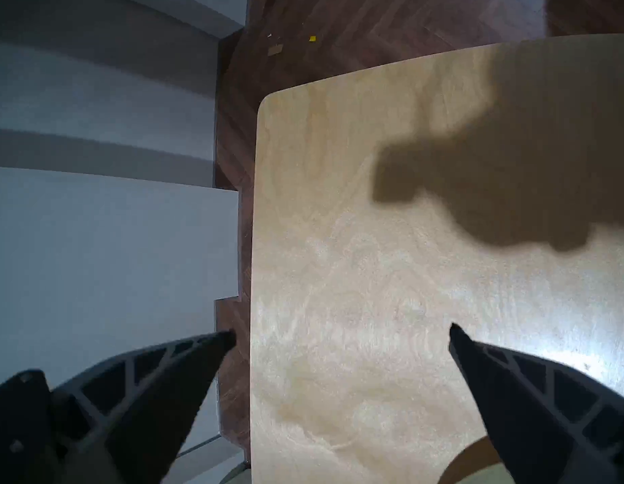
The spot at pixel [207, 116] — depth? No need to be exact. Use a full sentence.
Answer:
Seen from the camera, the spot at pixel [207, 116] lies at a depth of 1.6 m.
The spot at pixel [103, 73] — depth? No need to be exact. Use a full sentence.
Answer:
Seen from the camera, the spot at pixel [103, 73] lies at a depth of 1.2 m.
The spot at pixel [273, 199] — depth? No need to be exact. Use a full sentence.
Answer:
Seen from the camera, the spot at pixel [273, 199] lies at a depth of 0.3 m.
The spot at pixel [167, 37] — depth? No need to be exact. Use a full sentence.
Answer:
Seen from the camera, the spot at pixel [167, 37] lies at a depth of 1.4 m.
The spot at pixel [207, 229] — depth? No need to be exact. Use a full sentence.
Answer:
Seen from the camera, the spot at pixel [207, 229] lies at a depth of 1.4 m.
